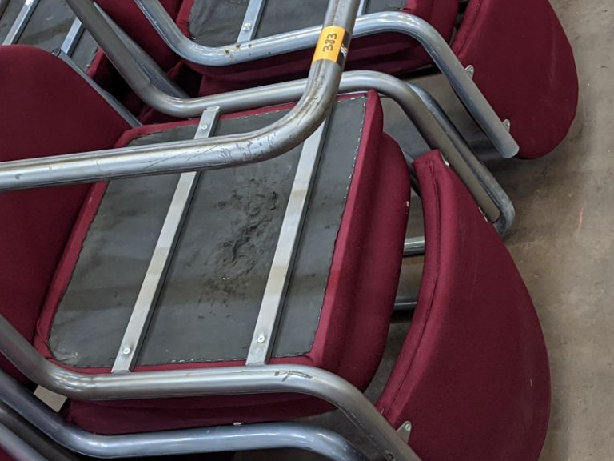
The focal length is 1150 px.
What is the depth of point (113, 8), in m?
1.567
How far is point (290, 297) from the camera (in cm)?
124.9
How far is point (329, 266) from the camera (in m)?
1.256
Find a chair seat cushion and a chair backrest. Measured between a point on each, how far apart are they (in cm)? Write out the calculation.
Chair seat cushion: pixel (236, 270), depth ≈ 130.4 cm
Chair backrest: pixel (16, 219), depth ≈ 134.9 cm
Difference across the image ≈ 26.2 cm
Depth difference = 134.9 - 130.4 = 4.5 cm
Total distance = sqrt(difference across the image^2 + depth difference^2) = sqrt(26.2^2 + 4.5^2) = 26.6 cm
